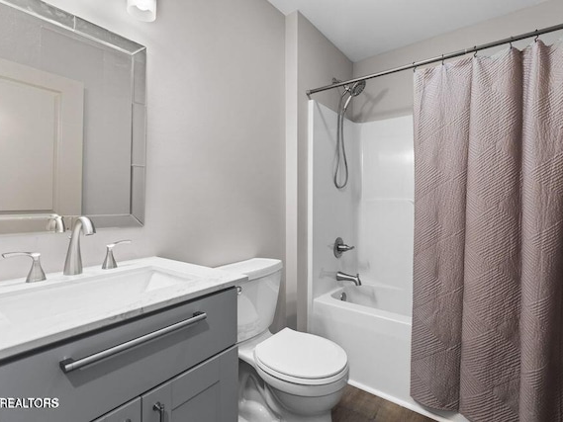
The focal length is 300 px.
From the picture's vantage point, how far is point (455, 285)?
1.58m

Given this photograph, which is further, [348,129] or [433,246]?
[348,129]

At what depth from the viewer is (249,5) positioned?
6.07ft

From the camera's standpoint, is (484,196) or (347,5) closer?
(484,196)

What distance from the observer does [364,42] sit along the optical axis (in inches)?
97.2

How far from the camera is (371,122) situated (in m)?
2.67

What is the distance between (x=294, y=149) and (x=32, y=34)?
1419 mm

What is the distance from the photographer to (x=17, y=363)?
0.56 m

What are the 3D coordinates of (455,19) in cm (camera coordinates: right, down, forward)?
(125, -138, 215)

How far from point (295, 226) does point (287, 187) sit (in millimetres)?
287

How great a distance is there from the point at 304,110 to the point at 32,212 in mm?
1667

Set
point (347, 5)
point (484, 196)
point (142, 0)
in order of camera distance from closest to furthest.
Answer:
point (142, 0) < point (484, 196) < point (347, 5)

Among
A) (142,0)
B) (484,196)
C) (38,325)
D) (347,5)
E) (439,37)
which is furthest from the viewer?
(439,37)

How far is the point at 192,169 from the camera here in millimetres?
1518

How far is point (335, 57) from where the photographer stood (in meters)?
2.53

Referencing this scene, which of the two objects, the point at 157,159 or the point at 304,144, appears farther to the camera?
the point at 304,144

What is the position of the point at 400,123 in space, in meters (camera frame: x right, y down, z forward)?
(0.99, -0.73, 2.50)

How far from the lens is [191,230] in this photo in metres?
1.51

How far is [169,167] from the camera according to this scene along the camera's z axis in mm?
1421

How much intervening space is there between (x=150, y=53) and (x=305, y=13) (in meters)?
1.26

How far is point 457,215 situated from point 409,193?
3.02 feet

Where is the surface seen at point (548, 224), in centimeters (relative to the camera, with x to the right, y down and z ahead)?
(116, 6, 129)

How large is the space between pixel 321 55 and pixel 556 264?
1.98 meters
